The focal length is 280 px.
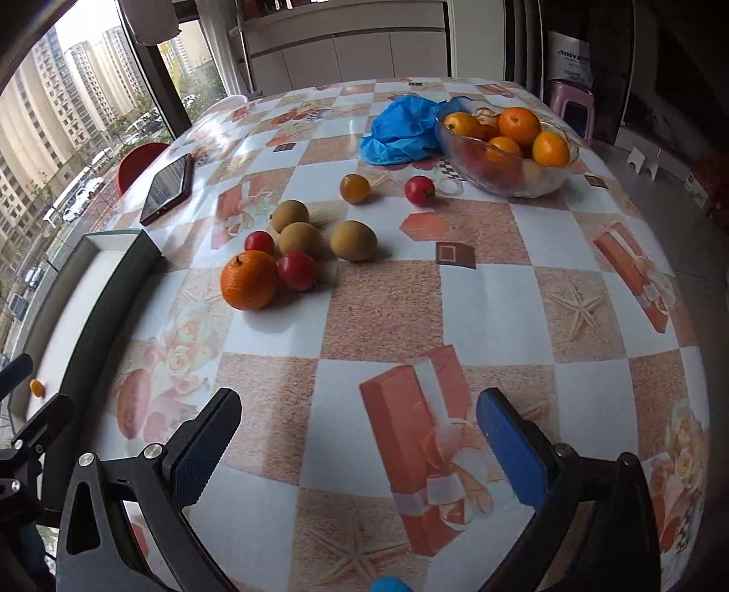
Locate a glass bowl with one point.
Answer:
[538, 180]

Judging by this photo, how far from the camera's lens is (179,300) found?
7.25 inches

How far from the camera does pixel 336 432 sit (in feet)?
0.41

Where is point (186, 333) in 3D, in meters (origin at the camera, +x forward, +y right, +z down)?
(0.167, -0.119, 0.015)

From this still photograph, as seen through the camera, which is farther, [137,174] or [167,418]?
[137,174]

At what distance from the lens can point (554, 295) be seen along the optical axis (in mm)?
142

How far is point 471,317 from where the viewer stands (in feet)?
0.47

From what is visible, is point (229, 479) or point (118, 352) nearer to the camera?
point (229, 479)

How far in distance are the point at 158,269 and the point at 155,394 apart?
0.12 m

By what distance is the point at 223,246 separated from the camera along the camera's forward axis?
0.21 m

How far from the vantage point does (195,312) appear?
17.5cm

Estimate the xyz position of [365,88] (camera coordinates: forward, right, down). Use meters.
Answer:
(0.391, 0.014, -0.406)

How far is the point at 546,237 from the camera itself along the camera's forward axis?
165 mm

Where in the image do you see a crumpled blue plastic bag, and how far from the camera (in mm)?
(401, 130), 216 mm

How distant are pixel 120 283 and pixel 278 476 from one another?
0.688ft

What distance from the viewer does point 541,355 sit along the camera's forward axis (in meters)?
0.13

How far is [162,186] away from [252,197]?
0.652 ft

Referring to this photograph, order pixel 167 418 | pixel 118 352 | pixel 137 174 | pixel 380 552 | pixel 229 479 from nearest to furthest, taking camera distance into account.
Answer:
pixel 380 552 → pixel 229 479 → pixel 167 418 → pixel 118 352 → pixel 137 174
